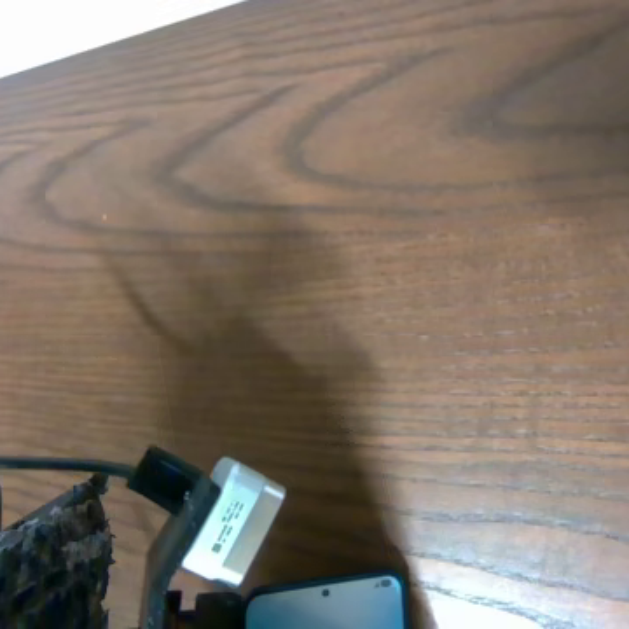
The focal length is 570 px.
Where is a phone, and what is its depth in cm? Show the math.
Location: (359, 601)
Endpoints: (248, 601), (406, 601)
Apparent size = 406 − 248 = 158 px
Actual size ≈ 7.2 cm
Depth = focal length × actual size / apparent size = 570 × 7.2 / 158 = 26.0 cm
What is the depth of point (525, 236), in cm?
26.8
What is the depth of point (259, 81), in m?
0.334
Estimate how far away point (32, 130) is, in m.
0.403
